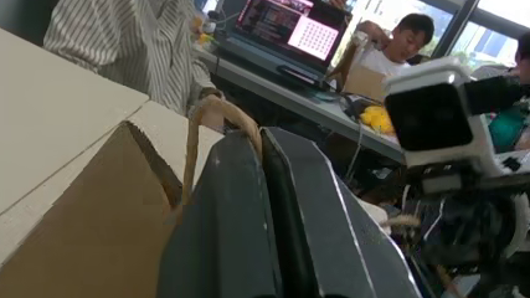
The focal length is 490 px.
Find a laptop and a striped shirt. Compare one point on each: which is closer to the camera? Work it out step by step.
Laptop: pixel (286, 31), depth ≈ 138.3 cm
Striped shirt: pixel (121, 19), depth ≈ 92.3 cm
Depths: 92.3 < 138.3
Closer: striped shirt
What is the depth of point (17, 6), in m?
0.975
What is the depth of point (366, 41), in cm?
161.2
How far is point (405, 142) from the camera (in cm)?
26.8
